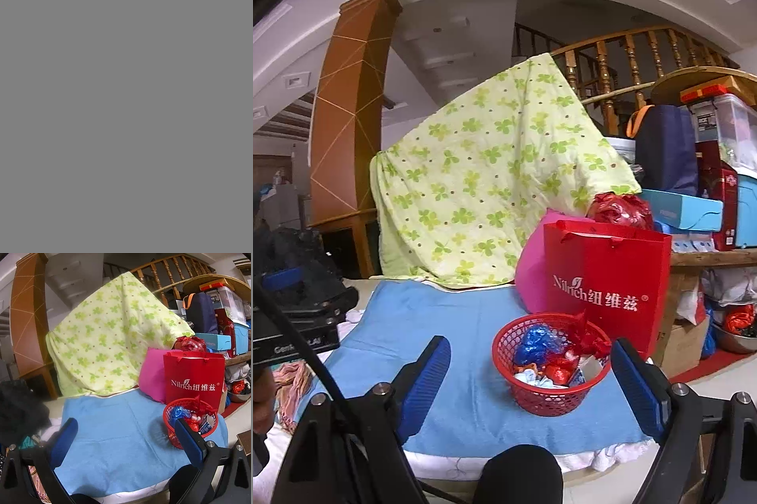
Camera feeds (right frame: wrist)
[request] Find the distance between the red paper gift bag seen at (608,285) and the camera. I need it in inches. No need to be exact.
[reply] About 21 in.
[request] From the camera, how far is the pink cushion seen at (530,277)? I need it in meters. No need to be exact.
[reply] Somewhere near 0.85 m.
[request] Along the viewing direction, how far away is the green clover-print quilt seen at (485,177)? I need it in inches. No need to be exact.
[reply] 53 in.
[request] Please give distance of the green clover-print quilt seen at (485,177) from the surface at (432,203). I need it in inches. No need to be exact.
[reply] Approximately 13 in.
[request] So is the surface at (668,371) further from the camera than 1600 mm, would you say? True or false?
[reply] False
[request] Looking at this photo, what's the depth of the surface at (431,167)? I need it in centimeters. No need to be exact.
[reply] Close to 135 cm.
